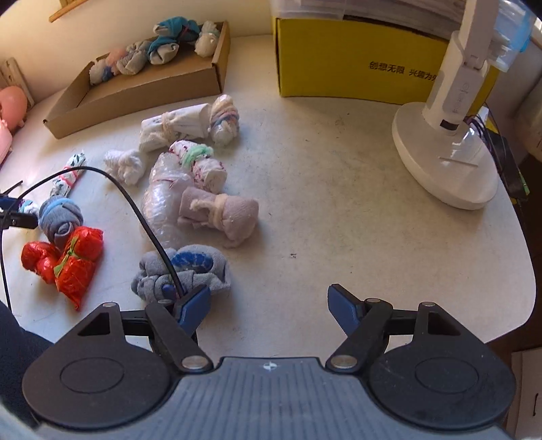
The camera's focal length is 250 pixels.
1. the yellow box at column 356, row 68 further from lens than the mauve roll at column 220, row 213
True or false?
True
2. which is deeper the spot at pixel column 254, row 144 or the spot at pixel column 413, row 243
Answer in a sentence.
The spot at pixel column 254, row 144 is more distant.
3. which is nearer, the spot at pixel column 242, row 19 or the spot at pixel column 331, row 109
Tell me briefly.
The spot at pixel column 331, row 109, I think.
